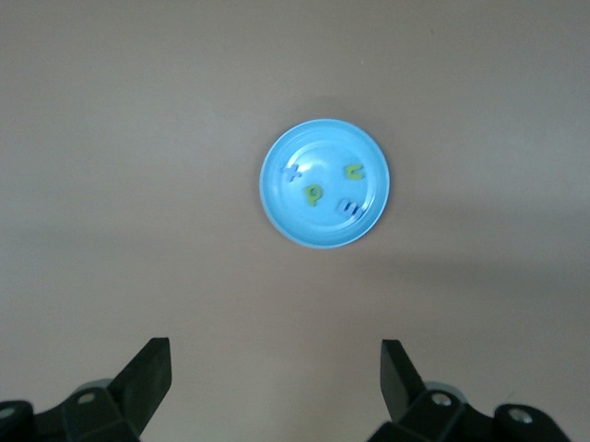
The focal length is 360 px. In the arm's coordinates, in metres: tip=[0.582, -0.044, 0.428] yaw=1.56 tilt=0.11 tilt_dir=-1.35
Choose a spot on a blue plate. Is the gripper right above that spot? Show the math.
Blue plate: pixel (324, 175)
Where the gripper would land: (319, 233)
Offset right in the image ≈ 0.010 m
Offset up in the image ≈ 0.094 m
Image right, in the arm's axes = (cos(yaw), sin(yaw)) = (cos(1.56), sin(1.56)) = (0.011, 1.000)
Image up, in the arm's axes = (-sin(yaw), cos(yaw)) = (-1.000, 0.011)
Move = offset right × image right + offset up × image up = 0.010 × (0.011, 1.000) + 0.094 × (-1.000, 0.011) = (-0.094, 0.011) m
Target = tip + move = (0.582, -0.044) + (-0.094, 0.011) = (0.488, -0.033) m
Length of the move = √((-0.094)² + 0.011²) = 0.095 m
Lined up (within 0.02 m)? 0.095 ≥ 0.02, so no
